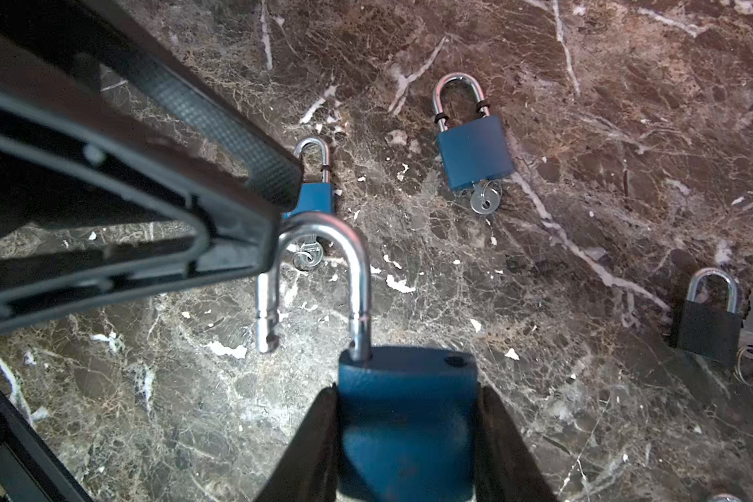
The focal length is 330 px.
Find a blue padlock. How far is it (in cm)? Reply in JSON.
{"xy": [473, 149], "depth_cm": 22.6}
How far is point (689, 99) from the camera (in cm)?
22.7
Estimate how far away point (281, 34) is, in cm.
28.1
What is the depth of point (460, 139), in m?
0.229
